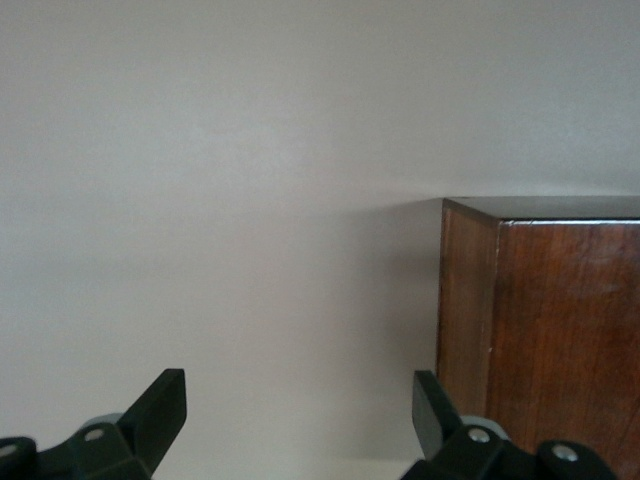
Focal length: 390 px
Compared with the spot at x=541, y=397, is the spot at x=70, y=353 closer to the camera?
nope
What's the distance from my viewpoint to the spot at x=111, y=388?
62.2 cm
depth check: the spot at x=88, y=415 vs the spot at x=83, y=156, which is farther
the spot at x=88, y=415
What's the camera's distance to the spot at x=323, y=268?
55.2 cm
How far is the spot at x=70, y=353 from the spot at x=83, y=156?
31.4 cm
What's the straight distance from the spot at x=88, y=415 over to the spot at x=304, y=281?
43.6 cm
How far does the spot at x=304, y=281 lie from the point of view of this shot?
55.8 cm
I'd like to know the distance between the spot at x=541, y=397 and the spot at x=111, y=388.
61.4 cm
